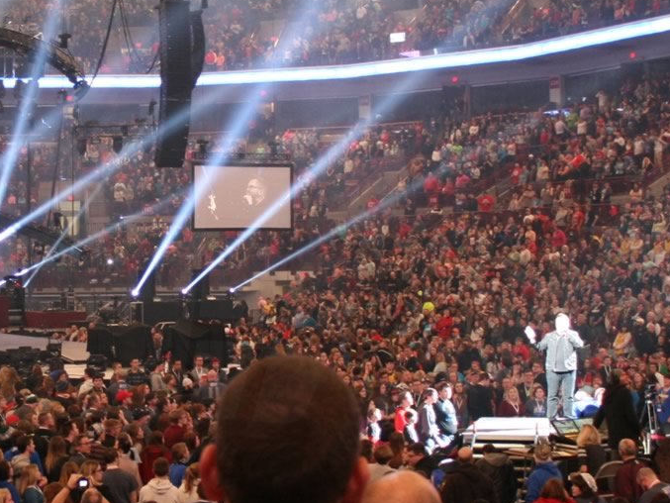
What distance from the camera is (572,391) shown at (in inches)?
742

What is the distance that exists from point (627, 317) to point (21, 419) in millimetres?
13567

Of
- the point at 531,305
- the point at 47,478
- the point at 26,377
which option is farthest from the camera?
the point at 531,305

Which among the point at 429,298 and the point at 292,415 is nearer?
the point at 292,415

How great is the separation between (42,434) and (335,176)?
999 inches

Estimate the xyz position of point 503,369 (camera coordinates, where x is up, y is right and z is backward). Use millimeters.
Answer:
(-1834, 2564, -20985)

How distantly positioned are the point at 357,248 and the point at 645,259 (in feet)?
27.7

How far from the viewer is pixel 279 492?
1.74m

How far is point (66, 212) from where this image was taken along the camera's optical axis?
114 feet

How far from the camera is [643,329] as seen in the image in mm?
22140

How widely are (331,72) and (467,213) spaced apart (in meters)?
8.05

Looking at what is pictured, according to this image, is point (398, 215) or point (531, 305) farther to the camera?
point (398, 215)

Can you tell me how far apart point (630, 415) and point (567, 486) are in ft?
11.4

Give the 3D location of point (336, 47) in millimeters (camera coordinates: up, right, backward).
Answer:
(5961, 22, -38839)

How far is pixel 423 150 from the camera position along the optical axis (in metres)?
36.4

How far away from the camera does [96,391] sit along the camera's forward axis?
1559cm

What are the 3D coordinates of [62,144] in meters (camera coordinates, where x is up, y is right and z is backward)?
(3.18, -8.02, -38.32)

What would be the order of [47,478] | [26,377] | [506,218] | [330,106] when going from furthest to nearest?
[330,106]
[506,218]
[26,377]
[47,478]

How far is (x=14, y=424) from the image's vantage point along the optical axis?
1203 centimetres

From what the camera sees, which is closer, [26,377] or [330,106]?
[26,377]

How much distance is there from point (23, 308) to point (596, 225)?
40.7 ft

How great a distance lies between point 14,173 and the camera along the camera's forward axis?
35984 millimetres

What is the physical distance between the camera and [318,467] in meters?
1.75
